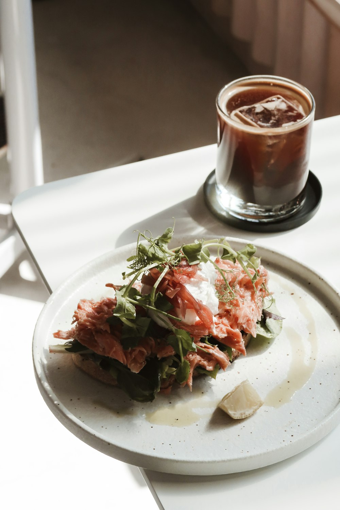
Query: In this picture, how far from the camera is the lemon wedge located at 241,401? (in cm) Answer in JSON.
Result: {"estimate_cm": 57.2}
Query: Check whether the open-faced sandwich located at 172,316 lies at a greater depth than the ice cube located at 269,113. Answer in JSON.
Result: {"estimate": false}
Query: Estimate depth: the glass of iced coffee located at 263,147. (in cm) Answer in JSON.
Result: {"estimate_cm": 68.7}
Query: What is the distance between the camera and the point at 130,370? (in cm) Answer in JSON.
Result: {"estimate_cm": 58.2}
Query: Given the point at 155,211 and the point at 266,385, return the one farther from the camera. Answer in JSON.
Result: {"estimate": "point at 155,211"}
Query: Next, the distance between the open-faced sandwich located at 172,316 and the lemon wedge located at 241,401. (in cm) Answer in JSON.
Result: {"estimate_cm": 7.3}
Query: So how far away from us is the black round coaster located at 268,226 in this picture? (in cm) Answer in JSON.
Result: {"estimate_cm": 72.3}
